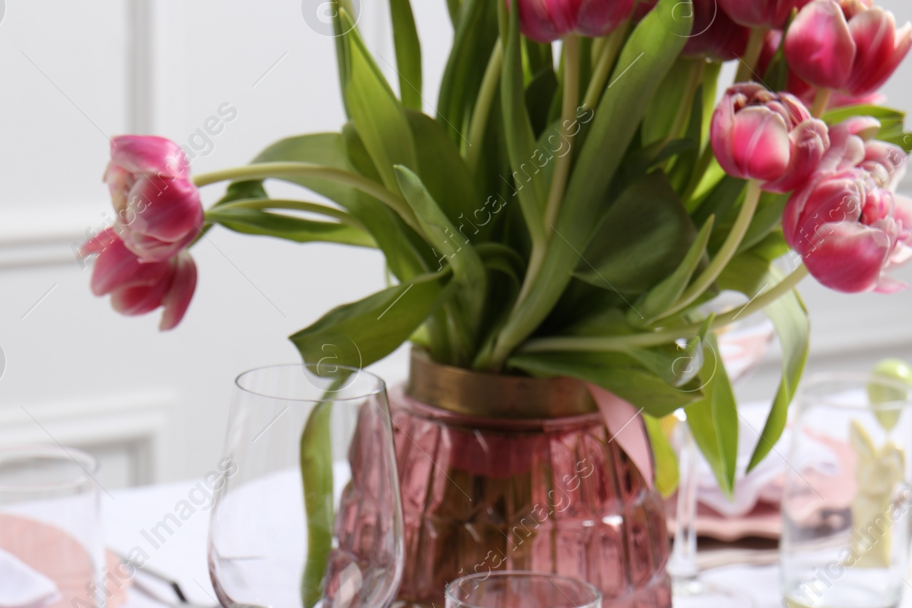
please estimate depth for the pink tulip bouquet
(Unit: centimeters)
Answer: 110.4 cm
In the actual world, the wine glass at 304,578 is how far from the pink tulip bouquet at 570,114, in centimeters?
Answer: 25.0 cm
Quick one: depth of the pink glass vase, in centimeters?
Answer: 115.5 cm
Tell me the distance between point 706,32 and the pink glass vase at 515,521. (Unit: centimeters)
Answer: 24.1 cm
